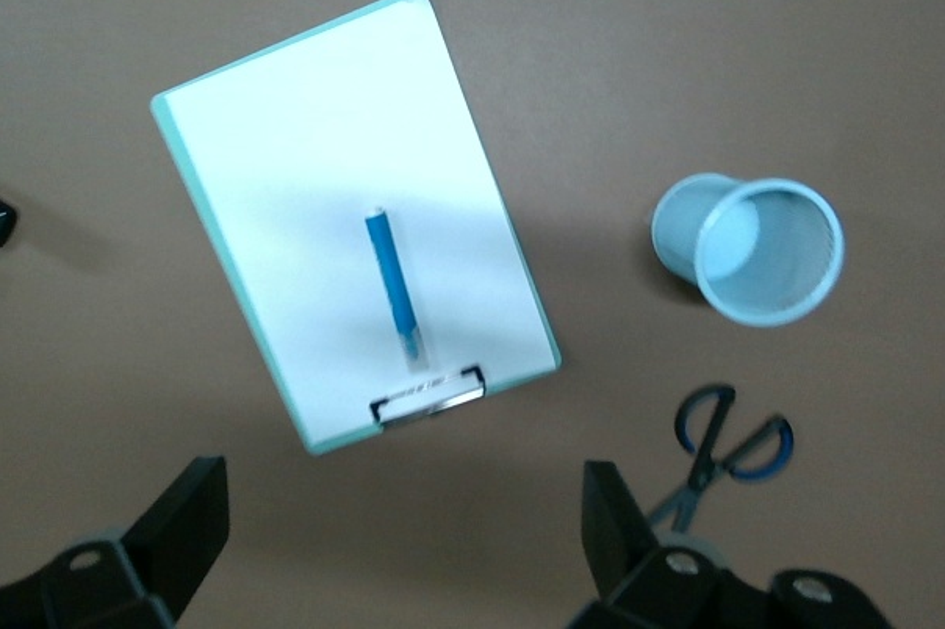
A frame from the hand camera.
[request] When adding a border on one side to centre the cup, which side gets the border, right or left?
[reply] right
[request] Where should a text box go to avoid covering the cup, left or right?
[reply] left
